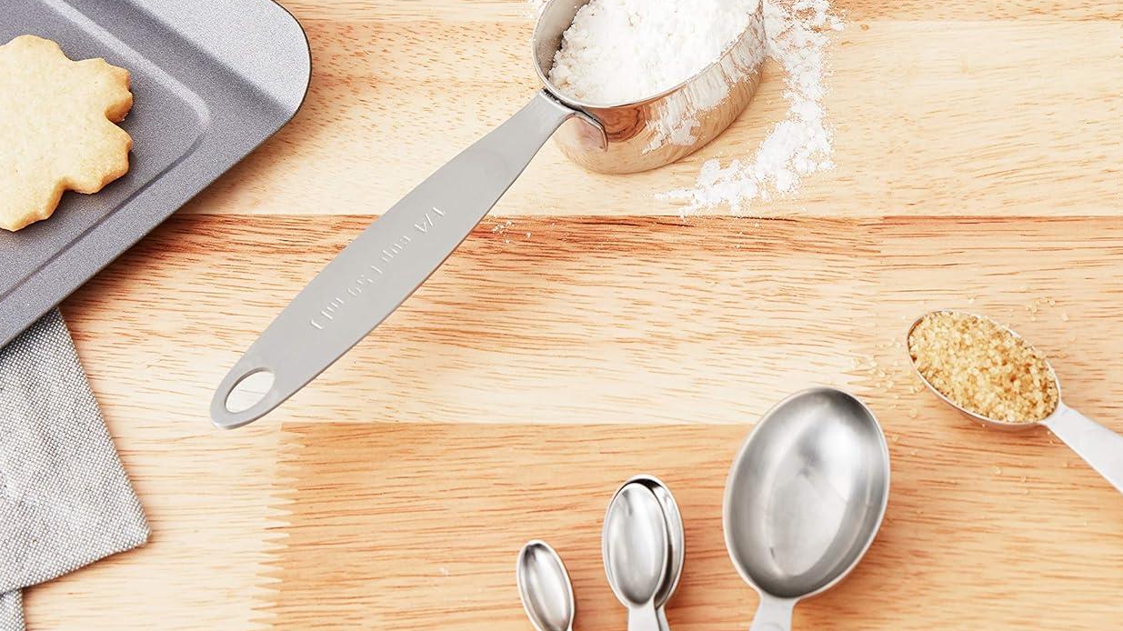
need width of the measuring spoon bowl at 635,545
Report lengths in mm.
17 mm

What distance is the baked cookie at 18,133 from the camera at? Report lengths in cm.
65 cm

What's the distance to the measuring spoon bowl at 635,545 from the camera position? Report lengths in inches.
22 in

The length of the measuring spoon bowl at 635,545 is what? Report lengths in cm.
3 cm

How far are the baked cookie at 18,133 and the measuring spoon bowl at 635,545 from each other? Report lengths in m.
0.23 m

